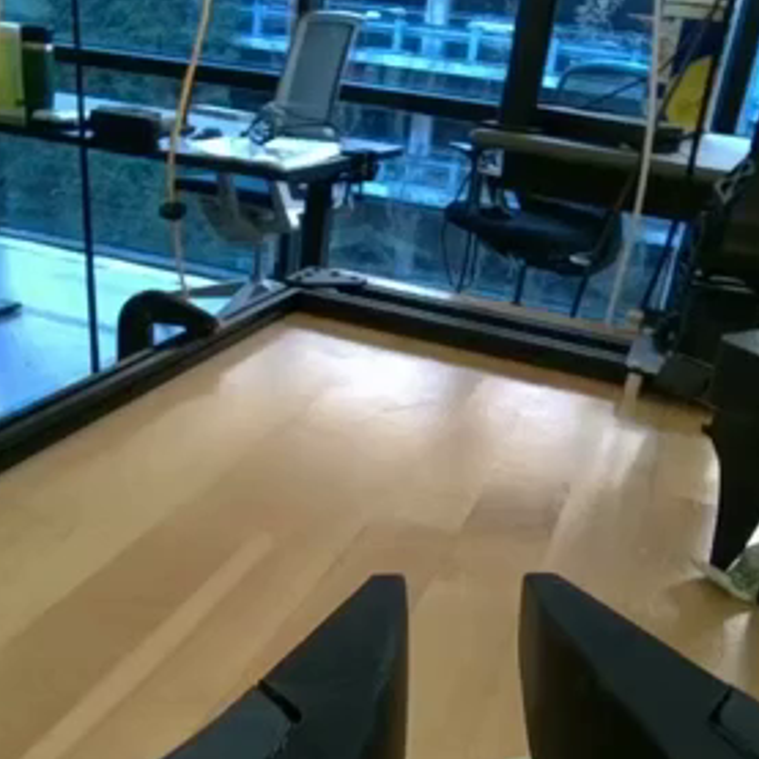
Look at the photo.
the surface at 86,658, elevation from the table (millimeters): 0
